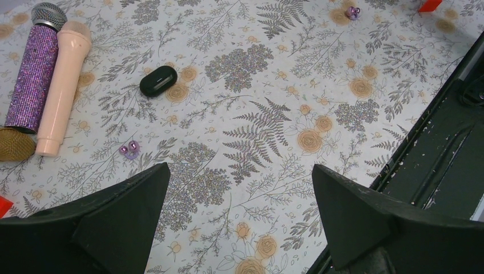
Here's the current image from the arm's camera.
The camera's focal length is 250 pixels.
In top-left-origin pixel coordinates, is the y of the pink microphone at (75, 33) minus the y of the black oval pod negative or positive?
Negative.

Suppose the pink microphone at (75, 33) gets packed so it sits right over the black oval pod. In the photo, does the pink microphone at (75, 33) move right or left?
Right.

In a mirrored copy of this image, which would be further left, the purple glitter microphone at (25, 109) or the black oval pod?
The black oval pod.

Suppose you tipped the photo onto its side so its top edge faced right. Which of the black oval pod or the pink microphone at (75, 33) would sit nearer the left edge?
The black oval pod.

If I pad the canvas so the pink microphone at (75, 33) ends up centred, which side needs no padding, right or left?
Right.

